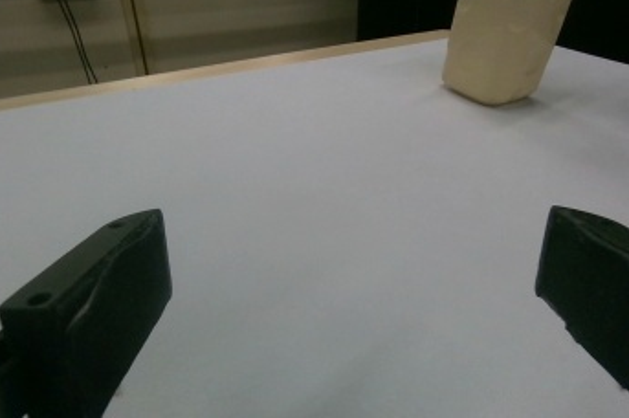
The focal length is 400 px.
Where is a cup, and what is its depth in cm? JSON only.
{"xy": [508, 15], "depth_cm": 35.0}
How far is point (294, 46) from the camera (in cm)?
170.4
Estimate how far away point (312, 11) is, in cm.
167.2
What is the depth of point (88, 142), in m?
0.307
